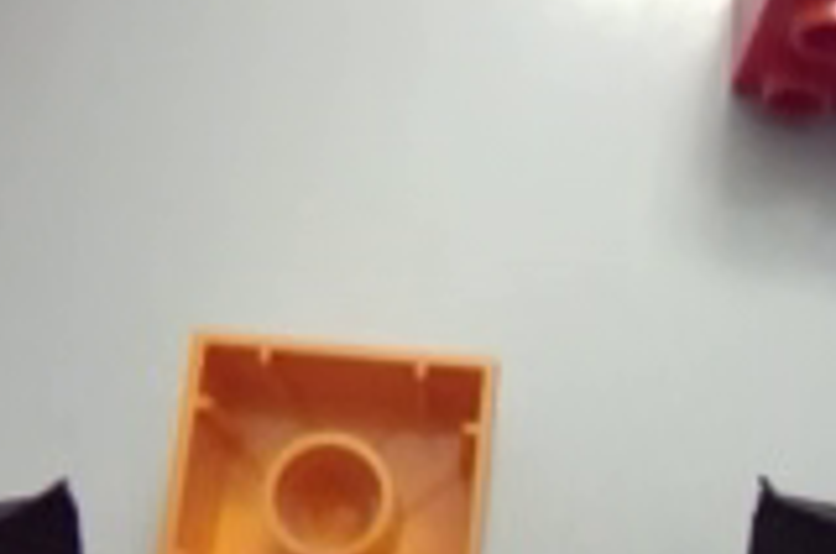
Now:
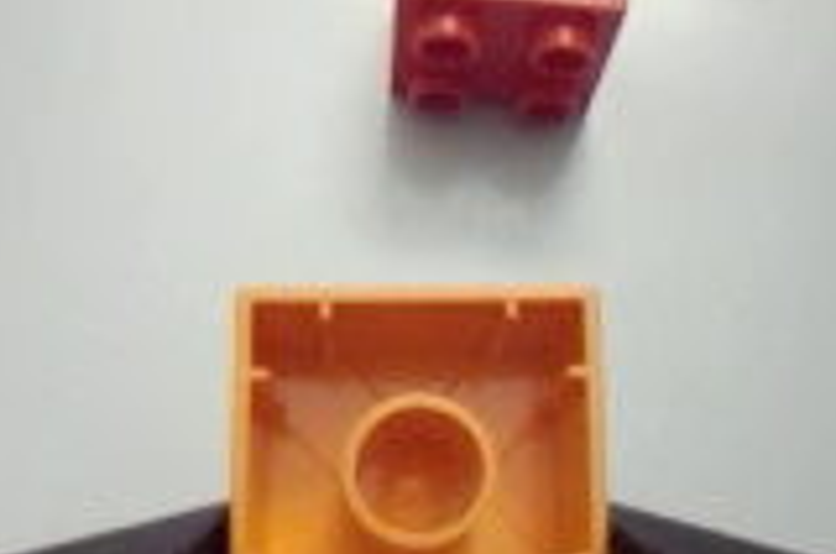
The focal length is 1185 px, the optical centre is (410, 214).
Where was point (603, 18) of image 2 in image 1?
out of view
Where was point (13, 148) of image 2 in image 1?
[275, 120]
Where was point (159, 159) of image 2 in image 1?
[453, 145]
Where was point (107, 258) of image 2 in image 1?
[386, 257]
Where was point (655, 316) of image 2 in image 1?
out of view
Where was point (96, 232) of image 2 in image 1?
[374, 225]
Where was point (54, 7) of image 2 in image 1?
out of view
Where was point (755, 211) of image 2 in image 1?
out of view
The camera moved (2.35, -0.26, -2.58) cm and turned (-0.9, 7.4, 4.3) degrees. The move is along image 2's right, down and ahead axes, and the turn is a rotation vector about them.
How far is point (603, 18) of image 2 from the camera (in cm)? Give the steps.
Match in image 1: out of view, so can't triangulate
Estimated depth ≈ 15.7 cm
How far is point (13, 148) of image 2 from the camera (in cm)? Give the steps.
Match in image 1: (275, 120)
Lens distortion: too large to triangulate
Estimated depth ≈ 17.8 cm
